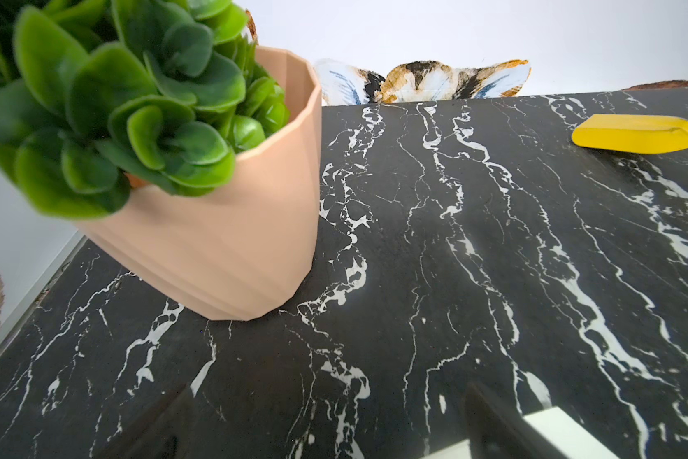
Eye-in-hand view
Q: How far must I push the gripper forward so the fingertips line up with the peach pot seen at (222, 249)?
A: About 4.2cm.
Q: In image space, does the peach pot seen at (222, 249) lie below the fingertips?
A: No.
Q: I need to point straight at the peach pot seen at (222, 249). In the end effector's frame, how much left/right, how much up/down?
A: 4.6cm left, 3.1cm up.
